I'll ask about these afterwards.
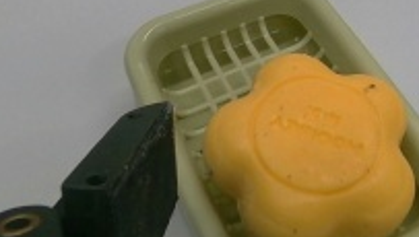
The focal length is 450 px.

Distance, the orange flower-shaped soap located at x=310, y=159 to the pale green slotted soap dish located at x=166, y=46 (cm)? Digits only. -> 8.2
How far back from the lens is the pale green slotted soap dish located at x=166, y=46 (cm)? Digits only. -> 17.9
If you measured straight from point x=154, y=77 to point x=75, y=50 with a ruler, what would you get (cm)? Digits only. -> 6.2
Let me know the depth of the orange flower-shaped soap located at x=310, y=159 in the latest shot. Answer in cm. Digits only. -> 12.3
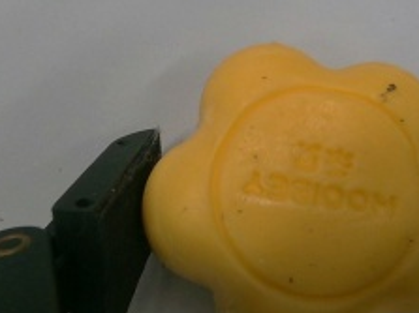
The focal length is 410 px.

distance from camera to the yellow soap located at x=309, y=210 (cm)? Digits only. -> 6.3
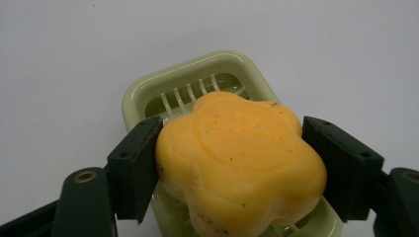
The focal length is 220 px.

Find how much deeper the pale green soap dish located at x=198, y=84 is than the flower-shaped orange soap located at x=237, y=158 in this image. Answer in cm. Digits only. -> 7.5
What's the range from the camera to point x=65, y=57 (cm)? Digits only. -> 17.0
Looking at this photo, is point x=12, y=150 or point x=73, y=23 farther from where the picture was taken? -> point x=73, y=23
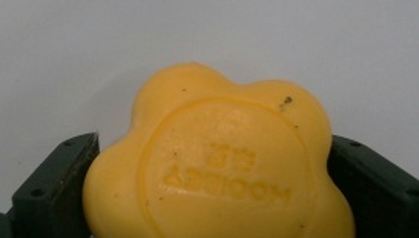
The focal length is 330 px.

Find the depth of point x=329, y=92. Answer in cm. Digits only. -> 12.4
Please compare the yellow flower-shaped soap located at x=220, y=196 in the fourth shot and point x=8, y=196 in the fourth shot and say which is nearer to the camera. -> yellow flower-shaped soap located at x=220, y=196 in the fourth shot
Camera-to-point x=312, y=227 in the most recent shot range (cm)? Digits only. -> 6.7
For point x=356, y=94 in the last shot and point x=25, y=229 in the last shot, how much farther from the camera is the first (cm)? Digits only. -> 6.5
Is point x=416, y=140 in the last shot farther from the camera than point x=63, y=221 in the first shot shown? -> yes
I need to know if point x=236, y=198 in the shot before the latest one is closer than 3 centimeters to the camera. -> no
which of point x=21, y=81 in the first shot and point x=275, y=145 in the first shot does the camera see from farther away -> point x=21, y=81 in the first shot
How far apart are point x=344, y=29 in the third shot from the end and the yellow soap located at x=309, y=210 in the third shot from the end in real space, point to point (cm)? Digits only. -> 7.4
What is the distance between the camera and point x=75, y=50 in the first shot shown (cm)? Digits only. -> 21.2
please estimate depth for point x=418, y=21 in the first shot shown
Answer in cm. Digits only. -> 20.7
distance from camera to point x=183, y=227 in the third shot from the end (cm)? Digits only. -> 6.7
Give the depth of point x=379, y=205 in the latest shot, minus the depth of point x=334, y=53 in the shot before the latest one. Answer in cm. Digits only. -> -10.4
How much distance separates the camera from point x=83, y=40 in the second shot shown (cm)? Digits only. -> 11.9
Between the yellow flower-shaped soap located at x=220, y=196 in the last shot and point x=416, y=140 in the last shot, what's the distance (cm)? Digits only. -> 9.1
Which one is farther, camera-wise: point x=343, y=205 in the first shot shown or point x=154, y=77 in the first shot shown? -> point x=154, y=77 in the first shot shown
